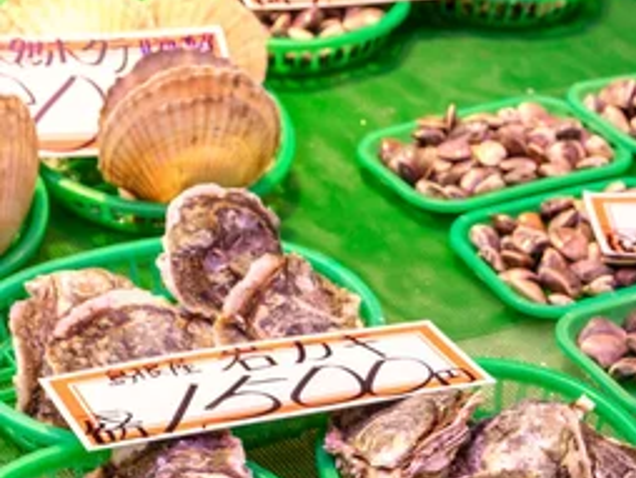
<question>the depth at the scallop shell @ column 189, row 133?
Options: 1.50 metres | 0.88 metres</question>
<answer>1.50 metres</answer>
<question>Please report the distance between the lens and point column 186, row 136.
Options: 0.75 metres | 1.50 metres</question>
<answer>1.50 metres</answer>
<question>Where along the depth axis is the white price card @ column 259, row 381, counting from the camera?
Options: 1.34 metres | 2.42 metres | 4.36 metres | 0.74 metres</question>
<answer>1.34 metres</answer>
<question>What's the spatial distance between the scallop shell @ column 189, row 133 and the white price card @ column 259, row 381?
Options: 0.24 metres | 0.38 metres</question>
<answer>0.24 metres</answer>
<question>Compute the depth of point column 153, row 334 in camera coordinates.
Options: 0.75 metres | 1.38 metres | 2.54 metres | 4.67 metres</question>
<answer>1.38 metres</answer>
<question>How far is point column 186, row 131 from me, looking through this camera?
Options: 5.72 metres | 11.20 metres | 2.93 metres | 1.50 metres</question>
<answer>1.50 metres</answer>
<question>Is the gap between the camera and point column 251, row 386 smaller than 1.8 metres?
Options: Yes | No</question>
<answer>Yes</answer>
